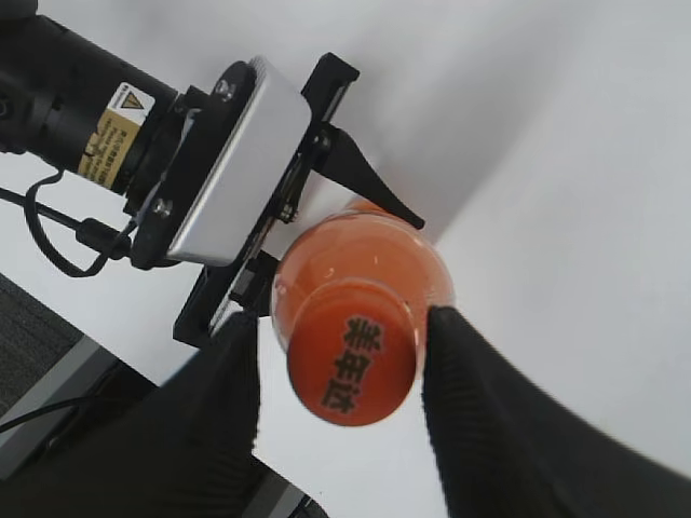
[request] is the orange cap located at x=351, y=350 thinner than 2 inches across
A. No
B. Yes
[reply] B
